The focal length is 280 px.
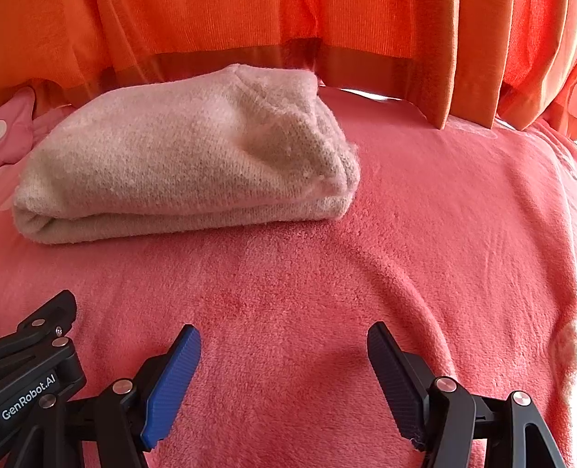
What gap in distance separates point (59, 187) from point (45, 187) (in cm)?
1.4

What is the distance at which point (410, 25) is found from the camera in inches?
11.79

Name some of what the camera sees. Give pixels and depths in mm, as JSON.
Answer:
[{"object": "pink blanket", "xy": [444, 270], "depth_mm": 155}]

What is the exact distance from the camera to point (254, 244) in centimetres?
17.0

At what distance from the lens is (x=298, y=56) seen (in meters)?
0.41

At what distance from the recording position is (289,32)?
1.231ft

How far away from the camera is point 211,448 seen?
0.09 m

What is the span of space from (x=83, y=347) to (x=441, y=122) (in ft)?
1.41

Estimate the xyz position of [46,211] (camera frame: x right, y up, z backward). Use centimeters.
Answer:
(-16.3, 1.9, -13.9)

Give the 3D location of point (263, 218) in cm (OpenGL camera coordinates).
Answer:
(-1.5, 0.9, -17.0)

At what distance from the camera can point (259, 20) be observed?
1.120 feet

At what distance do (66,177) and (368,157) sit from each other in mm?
241

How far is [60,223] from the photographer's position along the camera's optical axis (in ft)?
0.51

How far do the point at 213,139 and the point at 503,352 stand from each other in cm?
19.8

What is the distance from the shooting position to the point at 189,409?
105 millimetres

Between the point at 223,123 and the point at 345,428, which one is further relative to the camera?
the point at 223,123

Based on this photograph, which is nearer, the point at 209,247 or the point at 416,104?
the point at 209,247

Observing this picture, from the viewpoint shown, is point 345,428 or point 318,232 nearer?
point 345,428
